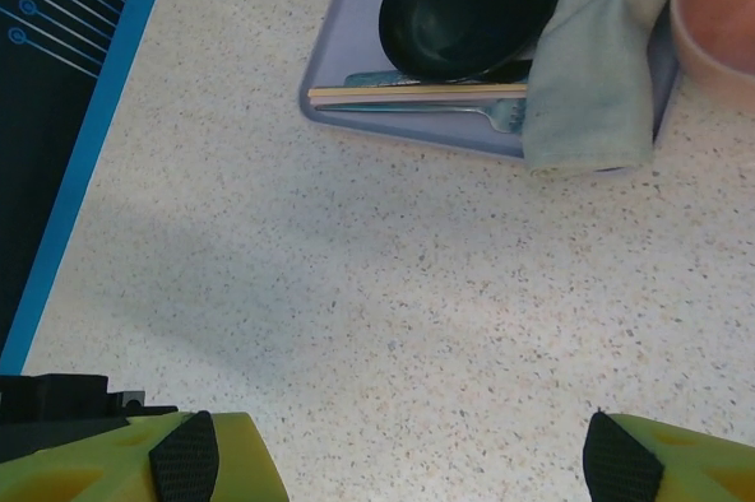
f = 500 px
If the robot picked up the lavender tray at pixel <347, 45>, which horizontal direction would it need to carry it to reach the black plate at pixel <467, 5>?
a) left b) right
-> b
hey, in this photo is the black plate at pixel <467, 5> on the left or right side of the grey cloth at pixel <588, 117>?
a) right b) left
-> b
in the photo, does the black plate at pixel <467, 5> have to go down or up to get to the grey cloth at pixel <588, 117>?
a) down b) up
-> a
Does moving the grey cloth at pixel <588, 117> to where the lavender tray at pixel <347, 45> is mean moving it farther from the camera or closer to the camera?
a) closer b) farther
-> b
